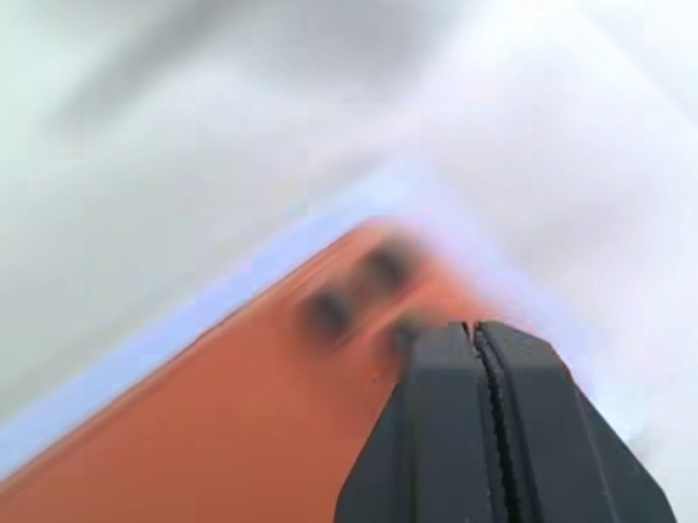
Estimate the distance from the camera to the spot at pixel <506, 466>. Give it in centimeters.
6.6

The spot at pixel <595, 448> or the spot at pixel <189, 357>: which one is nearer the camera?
spot at pixel <595, 448>

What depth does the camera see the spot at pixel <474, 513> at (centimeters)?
5.9

